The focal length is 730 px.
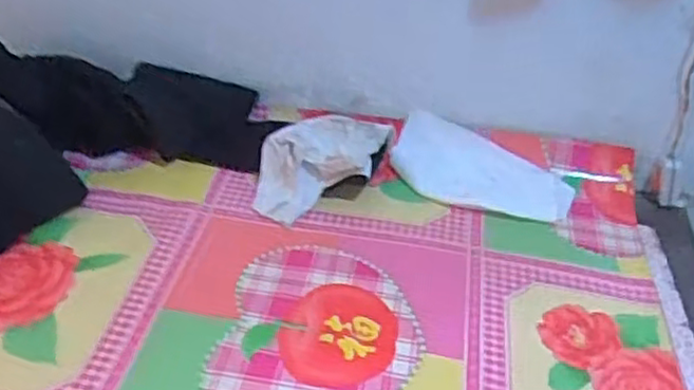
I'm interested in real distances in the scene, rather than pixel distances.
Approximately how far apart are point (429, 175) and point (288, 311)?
0.282 meters

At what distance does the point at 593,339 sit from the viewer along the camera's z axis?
2.250 ft

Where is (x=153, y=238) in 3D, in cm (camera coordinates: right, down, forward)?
(-20.4, 4.5, 76.8)

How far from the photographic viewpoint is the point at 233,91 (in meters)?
0.930

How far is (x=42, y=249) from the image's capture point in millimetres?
745

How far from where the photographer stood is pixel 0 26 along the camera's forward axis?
99.7cm

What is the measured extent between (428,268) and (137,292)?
290mm

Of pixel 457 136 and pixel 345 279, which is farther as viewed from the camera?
pixel 457 136

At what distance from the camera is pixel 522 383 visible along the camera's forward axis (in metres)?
0.631

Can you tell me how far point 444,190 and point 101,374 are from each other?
1.420 ft

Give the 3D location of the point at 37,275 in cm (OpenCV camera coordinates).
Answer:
(-30.3, 7.8, 71.1)

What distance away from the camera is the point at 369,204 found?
83.6 centimetres

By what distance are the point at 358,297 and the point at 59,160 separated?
0.352 metres

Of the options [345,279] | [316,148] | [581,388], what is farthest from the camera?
[316,148]

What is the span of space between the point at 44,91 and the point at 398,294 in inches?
18.18

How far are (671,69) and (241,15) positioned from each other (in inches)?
21.04

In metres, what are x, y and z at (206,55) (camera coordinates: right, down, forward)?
(-0.199, -0.198, 1.024)

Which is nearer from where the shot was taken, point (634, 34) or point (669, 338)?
point (669, 338)

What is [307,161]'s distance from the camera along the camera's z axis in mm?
830

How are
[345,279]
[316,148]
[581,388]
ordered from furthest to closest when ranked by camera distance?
1. [316,148]
2. [345,279]
3. [581,388]

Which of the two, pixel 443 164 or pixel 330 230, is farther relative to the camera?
pixel 443 164

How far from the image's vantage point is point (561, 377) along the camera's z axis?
64.3 centimetres

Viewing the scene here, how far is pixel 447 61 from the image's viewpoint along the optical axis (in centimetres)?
96.1
